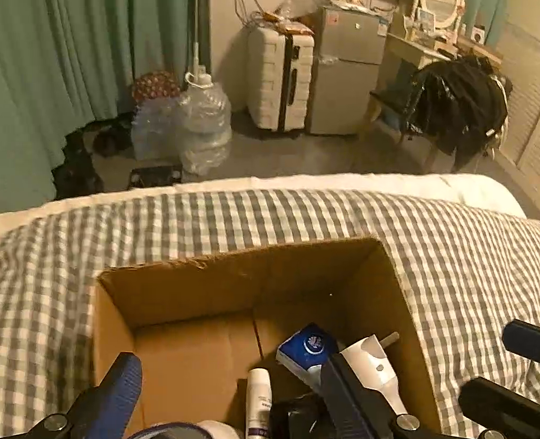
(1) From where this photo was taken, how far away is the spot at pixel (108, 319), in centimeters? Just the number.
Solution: 19
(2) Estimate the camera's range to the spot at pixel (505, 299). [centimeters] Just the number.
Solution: 36
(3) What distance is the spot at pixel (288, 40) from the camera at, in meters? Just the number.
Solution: 1.46
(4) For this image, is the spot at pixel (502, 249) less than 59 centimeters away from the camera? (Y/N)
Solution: Y
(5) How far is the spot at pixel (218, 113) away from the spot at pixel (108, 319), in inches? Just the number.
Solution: 54
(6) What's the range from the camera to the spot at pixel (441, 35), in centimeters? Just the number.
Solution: 171
